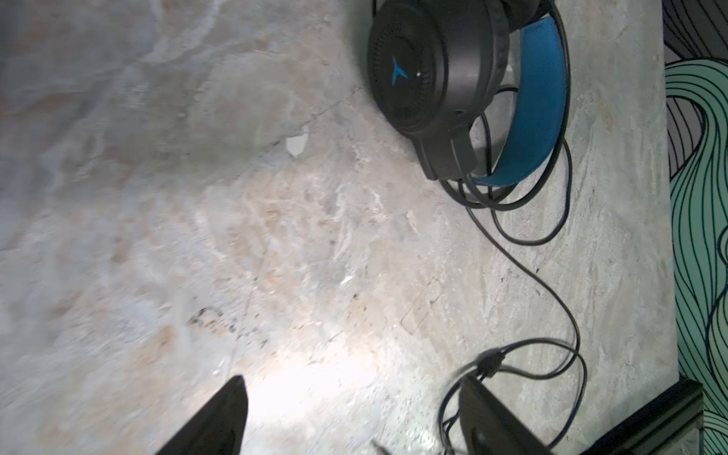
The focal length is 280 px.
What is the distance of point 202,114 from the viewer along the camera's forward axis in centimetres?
19.2

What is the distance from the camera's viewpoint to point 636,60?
0.397 m

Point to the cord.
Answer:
(560, 299)

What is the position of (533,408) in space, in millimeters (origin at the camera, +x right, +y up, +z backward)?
(200, -200, -334)

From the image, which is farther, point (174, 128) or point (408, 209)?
point (408, 209)

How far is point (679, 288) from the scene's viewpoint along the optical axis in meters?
0.459

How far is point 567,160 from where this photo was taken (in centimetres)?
34.6

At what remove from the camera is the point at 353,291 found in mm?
240

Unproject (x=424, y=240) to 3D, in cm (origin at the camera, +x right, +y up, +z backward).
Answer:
(5.8, -1.2, -26.8)

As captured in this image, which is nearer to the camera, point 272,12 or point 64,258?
point 64,258

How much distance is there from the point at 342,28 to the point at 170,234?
203mm

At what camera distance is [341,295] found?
23.6cm

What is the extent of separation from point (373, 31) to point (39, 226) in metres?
0.243

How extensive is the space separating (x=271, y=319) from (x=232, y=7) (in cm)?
22.0

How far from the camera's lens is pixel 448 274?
11.02 inches

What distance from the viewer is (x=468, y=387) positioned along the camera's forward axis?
85 millimetres

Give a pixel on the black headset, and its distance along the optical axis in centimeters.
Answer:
[446,69], 16.7 centimeters

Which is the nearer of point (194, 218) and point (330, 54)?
point (194, 218)

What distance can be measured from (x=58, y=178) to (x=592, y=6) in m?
0.562
